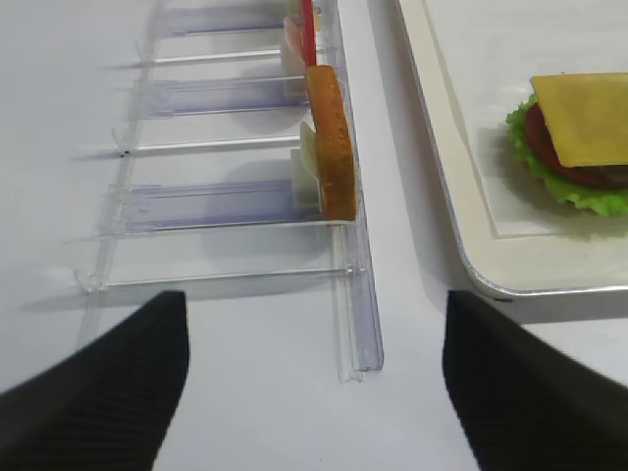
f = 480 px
Query: Judging from the image, how far is the spot at pixel (111, 83) from the tray near (461, 236)? Answer in meters. No need to be exact. Digits only.
Result: 0.33
Query: Could you check which is nearer to the camera, the spot at pixel (225, 339) or the spot at pixel (125, 326)?
Result: spot at pixel (125, 326)
Query: What is the direct line distance between the spot at pixel (65, 65) and the spot at pixel (225, 339)? Answer in meters. No need to be exact. Digits only.
Result: 0.32
Query: In this image, is the tray near (461, 236) over 0.1 meters away from the camera?
Result: Yes.
Query: Depth reading at the spot at pixel (111, 83)? Answer in meters. No need to be exact. Digits only.
Result: 0.43
